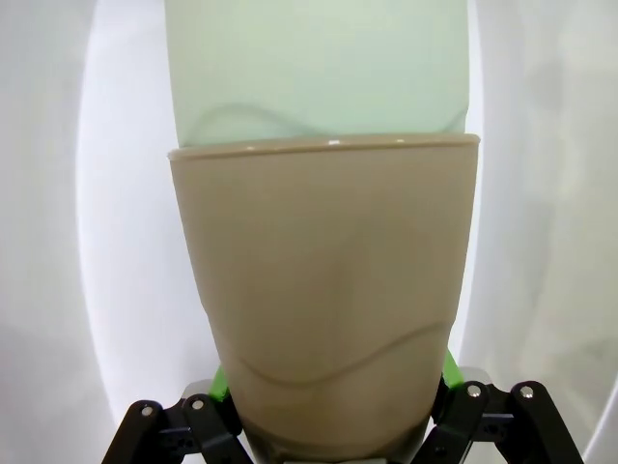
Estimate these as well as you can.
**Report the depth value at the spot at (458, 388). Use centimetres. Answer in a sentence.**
Measured from the camera, the spot at (458, 388) is 9.4 cm away.

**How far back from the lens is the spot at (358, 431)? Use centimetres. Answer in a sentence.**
The range from the camera to the spot at (358, 431) is 8.4 cm.

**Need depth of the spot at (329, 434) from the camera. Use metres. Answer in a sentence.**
The spot at (329, 434) is at a depth of 0.084 m.

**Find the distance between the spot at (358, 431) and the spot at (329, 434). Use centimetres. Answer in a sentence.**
In the real scene, the spot at (358, 431) and the spot at (329, 434) are separated by 0.8 cm, point to point.

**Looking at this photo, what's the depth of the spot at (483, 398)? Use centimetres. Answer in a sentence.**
The spot at (483, 398) lies at roughly 8.6 cm from the camera.

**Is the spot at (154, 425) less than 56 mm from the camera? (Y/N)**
N

